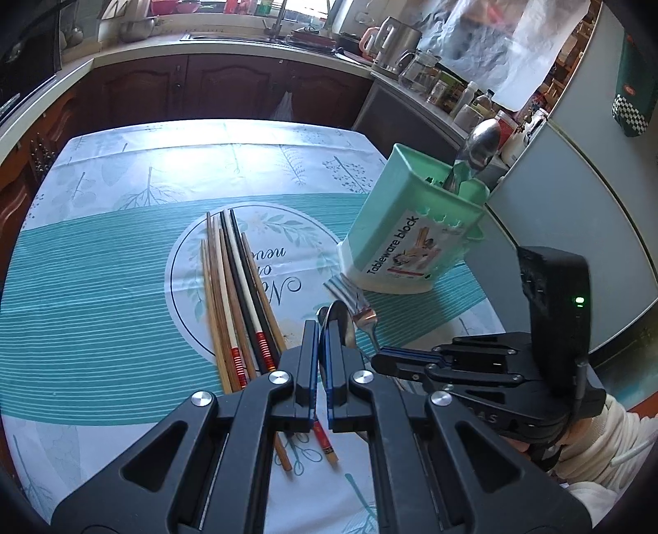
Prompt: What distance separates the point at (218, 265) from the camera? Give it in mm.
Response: 226 millimetres.

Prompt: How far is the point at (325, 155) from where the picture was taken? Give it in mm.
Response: 422 millimetres.

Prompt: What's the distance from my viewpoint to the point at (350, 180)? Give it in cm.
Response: 39.8 centimetres.

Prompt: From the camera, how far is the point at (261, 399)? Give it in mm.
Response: 68 millimetres.

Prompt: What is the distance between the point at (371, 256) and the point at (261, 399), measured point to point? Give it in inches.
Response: 7.3 inches.

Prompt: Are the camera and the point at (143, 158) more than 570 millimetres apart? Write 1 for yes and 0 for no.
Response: 0

